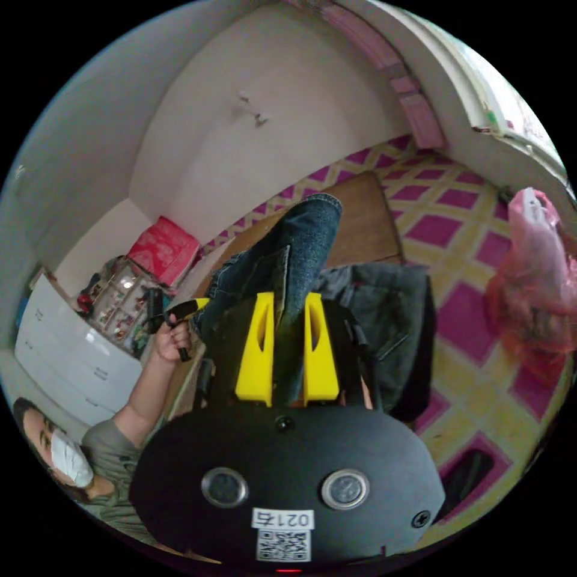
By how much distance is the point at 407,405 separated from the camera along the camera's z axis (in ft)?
0.596

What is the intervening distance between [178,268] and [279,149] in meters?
2.169

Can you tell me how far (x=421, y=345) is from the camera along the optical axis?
192 mm

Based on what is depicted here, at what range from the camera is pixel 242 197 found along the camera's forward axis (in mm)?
1701

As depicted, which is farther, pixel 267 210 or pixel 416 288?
pixel 267 210

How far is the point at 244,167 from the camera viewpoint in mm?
1410

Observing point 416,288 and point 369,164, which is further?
point 369,164

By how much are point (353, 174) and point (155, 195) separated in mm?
2713

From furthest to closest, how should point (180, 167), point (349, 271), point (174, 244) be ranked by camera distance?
point (174, 244) → point (180, 167) → point (349, 271)

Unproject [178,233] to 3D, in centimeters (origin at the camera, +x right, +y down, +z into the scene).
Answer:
(-180.8, -96.8, 231.1)

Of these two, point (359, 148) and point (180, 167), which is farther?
point (180, 167)

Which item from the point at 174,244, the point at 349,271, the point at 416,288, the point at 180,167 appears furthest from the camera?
the point at 174,244

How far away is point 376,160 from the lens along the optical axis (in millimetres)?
1002

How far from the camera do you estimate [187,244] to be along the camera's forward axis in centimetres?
238.7

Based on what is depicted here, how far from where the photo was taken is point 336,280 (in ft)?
1.121

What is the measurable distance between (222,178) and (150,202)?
63.95 inches

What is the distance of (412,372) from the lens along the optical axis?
186 mm

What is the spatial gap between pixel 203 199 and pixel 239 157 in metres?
0.791

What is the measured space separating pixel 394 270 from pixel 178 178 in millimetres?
2541

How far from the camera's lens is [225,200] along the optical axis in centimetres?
177.8

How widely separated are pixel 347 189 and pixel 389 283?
41.78 inches

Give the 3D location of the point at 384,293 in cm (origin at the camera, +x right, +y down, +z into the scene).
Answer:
(16.1, -0.2, 26.9)

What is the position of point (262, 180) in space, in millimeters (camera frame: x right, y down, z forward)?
(-279, -1137, 1486)
